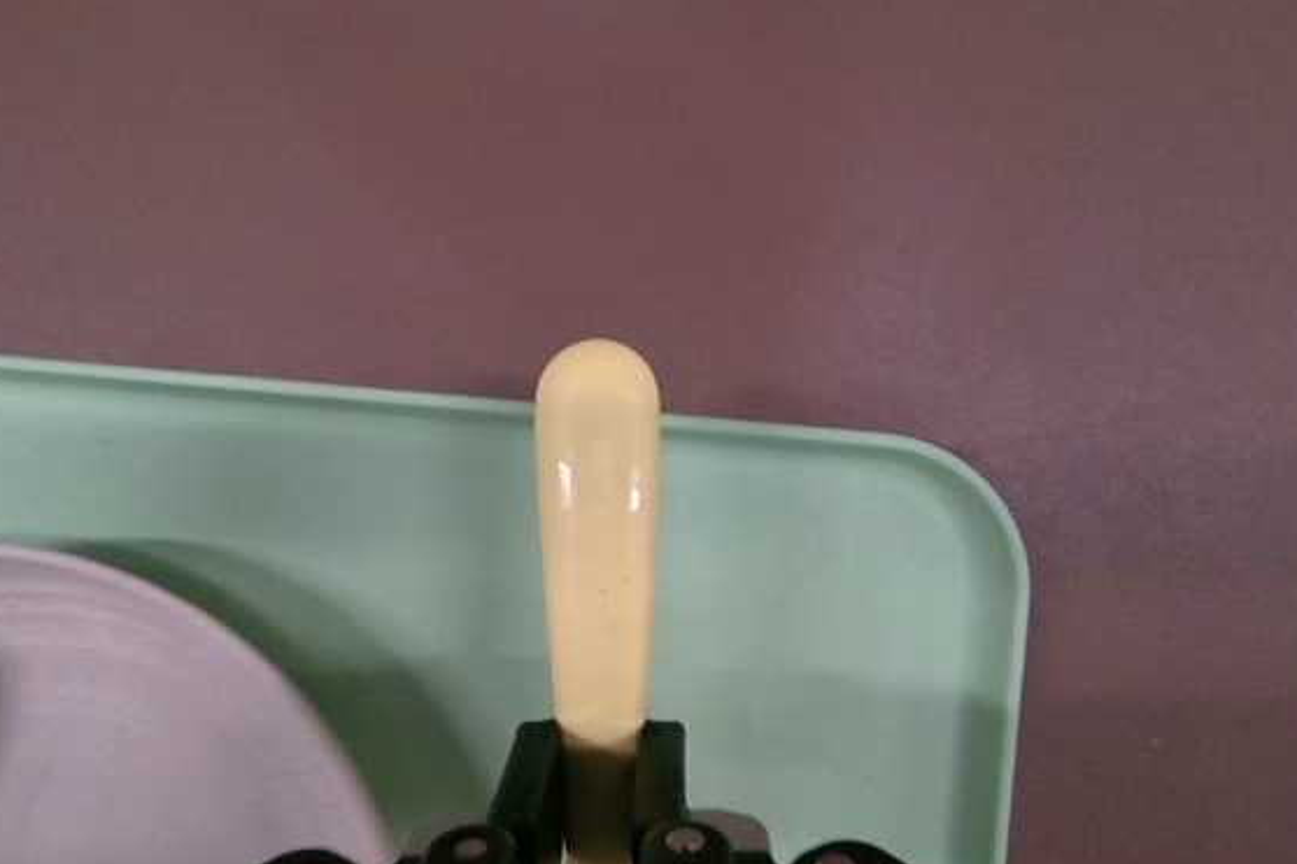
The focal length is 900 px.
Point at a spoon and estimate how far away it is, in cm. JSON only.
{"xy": [594, 394], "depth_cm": 14.5}
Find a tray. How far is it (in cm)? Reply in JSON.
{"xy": [844, 597], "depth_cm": 21.2}
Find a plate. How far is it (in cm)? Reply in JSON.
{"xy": [112, 755], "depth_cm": 21.5}
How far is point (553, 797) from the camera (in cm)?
14.4
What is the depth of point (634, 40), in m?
0.217
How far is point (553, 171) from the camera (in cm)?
21.8
